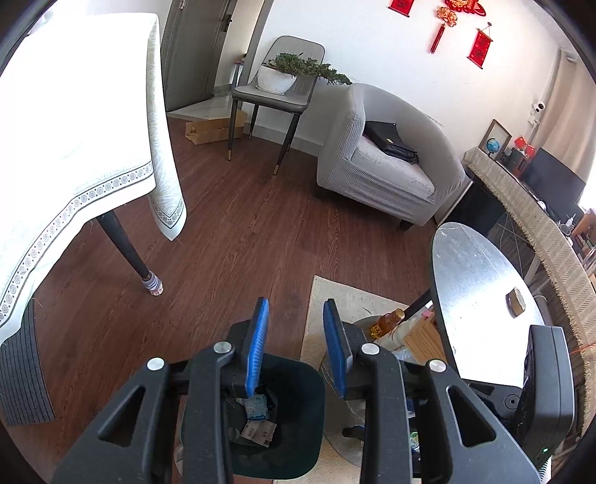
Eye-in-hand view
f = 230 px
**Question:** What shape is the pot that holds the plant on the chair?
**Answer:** The pot is rounded, like a bowl.

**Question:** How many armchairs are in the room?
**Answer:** One armchair

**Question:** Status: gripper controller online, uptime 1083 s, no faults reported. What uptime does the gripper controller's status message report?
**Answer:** 1083 s

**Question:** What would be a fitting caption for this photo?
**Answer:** A robot gripper with blue-tipped fingers reaches over a bin in a living room with a wooden floor.

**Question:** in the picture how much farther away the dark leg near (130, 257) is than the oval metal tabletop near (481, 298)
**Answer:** That's about 217 mm.

